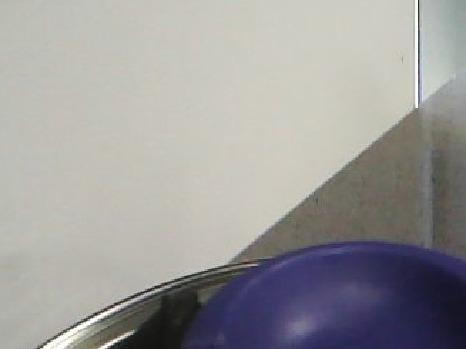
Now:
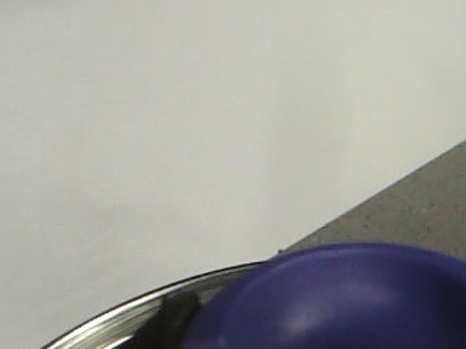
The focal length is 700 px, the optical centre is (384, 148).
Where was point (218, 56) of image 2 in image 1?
[116, 73]
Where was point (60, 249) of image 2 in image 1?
out of view
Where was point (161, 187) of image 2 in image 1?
[70, 224]
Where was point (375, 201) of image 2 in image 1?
[301, 208]
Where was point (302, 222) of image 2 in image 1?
[229, 241]
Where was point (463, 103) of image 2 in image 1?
[376, 97]
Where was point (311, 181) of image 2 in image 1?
[233, 196]
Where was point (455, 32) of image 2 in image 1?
[360, 25]
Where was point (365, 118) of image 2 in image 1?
[281, 124]
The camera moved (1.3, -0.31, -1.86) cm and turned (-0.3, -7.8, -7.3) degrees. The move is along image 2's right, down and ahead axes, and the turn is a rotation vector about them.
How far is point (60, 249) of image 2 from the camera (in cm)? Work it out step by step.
In image 1: out of view, so can't triangulate
Estimated depth ≈ 37.6 cm
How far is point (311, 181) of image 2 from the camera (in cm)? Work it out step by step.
In image 1: (233, 196)
Lens distortion: small
Without the rotation = (233, 196) rotated by (0.3, 7.8, 7.3) degrees = (326, 178)
Disparity in x = 326 − 311 = 15 px
Pixels from centre = 326 − 384 = -58 px
Depth = (focal length × move right − pixels from centre × move ahead) / disparity = (700 × 1.3 − (-58) × (-1.86)) / 15 = (910 − 107.88) / 15 = 802.12 / 15 = 53.5 cm
